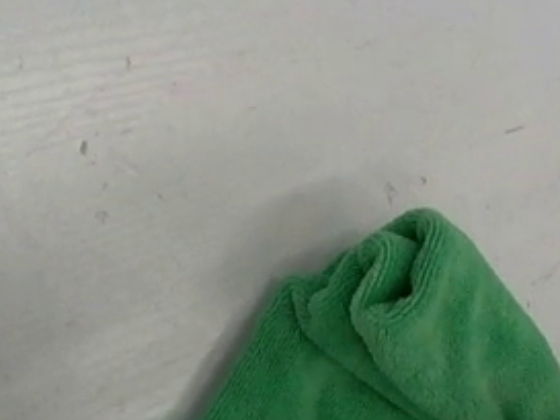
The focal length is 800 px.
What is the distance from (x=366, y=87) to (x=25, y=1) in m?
0.106

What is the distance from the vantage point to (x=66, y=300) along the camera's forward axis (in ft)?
0.722

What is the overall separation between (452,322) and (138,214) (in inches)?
3.81

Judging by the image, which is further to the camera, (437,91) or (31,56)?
(437,91)

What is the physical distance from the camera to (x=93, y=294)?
0.735ft

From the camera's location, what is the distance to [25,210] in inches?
8.54

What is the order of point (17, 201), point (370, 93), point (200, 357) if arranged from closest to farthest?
1. point (17, 201)
2. point (200, 357)
3. point (370, 93)

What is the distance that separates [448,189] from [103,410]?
0.458ft

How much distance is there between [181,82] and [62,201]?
0.159 ft

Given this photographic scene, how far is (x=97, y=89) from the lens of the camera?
22.8 cm

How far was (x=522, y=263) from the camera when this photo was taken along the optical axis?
0.299 meters

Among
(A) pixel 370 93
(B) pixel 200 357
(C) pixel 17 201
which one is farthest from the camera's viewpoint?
(A) pixel 370 93

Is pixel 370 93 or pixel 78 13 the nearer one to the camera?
pixel 78 13

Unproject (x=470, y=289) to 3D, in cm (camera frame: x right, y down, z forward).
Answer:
(5.8, 2.4, 23.8)

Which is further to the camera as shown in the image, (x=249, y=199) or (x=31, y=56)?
(x=249, y=199)

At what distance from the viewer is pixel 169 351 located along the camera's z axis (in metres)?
0.233

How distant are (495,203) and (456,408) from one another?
8.7 centimetres

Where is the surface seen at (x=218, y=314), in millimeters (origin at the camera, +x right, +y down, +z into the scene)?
(-18, 32, 241)

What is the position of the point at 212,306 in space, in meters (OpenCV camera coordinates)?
(-0.020, 0.029, 0.240)

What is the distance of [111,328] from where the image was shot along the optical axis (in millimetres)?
225

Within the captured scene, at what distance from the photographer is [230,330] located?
242 millimetres

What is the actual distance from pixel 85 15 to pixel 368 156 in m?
0.096

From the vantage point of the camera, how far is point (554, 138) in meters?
0.310
